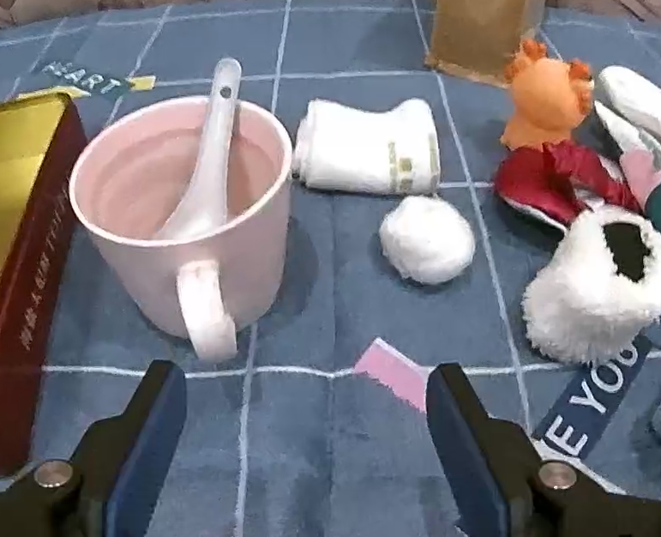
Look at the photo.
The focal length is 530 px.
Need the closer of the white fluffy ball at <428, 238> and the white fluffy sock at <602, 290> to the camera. The white fluffy sock.
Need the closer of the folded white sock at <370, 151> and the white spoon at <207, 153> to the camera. The white spoon.
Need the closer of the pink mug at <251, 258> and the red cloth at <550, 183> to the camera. The pink mug.
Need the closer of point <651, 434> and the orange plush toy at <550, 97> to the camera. Point <651, 434>.
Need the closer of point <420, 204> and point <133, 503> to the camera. Point <133, 503>.
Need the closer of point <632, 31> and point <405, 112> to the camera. Point <405, 112>.
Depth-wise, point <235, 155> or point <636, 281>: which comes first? Point <636, 281>.
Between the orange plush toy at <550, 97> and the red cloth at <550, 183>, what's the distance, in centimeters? 5.7 cm.
